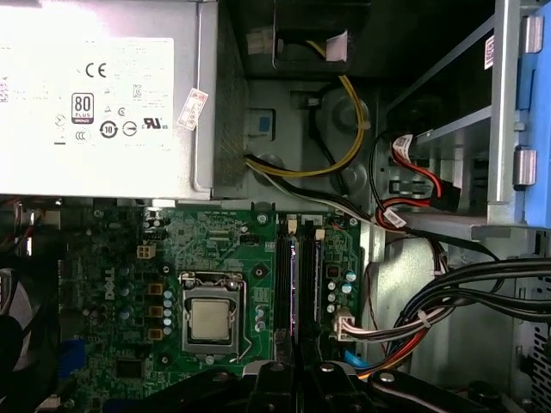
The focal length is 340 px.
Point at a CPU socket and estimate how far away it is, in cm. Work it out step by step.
Pixel: (211, 294)
Endpoints: (212, 272), (212, 354)
Size in the image = 354 - 272 = 82 px
Actual size ~ 6.6 cm
Depth = focal length * actual size / size in the image = 340 * 6.6 / 82 = 27.4 cm
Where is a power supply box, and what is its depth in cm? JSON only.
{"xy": [117, 102], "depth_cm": 13.0}
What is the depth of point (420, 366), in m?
0.296
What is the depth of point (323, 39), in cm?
13.4
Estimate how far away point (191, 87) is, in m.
0.130
